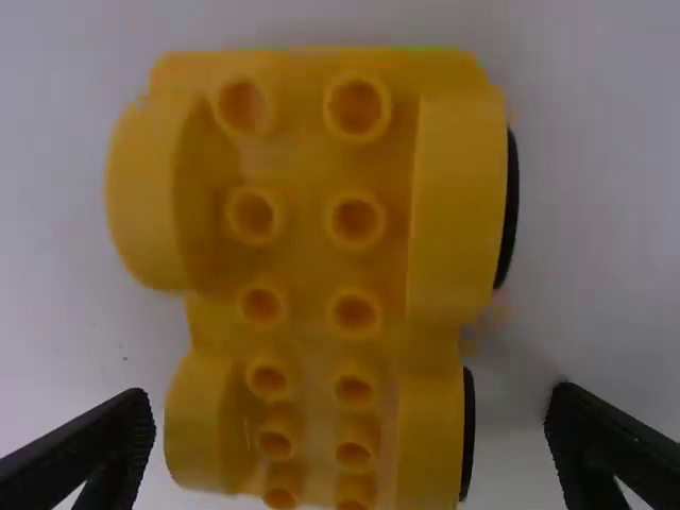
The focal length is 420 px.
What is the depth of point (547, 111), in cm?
7.3
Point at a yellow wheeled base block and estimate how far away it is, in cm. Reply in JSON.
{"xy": [310, 190], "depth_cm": 6.4}
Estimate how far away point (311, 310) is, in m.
0.07
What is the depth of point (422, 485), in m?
0.07
